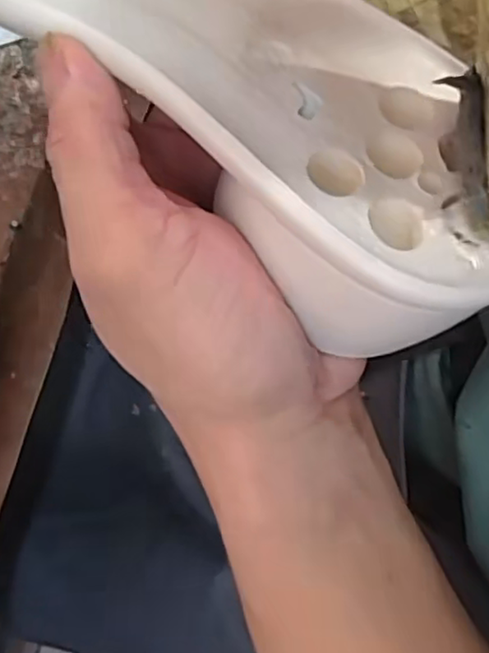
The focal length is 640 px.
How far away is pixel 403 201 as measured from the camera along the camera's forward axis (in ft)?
0.469

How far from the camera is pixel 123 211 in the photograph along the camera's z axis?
0.139m

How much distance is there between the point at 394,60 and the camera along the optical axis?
0.507 feet

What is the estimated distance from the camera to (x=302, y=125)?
0.144 metres

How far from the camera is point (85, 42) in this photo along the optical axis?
0.479 feet

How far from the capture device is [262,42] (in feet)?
0.505

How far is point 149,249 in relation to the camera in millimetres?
138

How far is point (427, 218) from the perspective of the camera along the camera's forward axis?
14.1 centimetres

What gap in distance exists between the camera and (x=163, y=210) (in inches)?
5.64
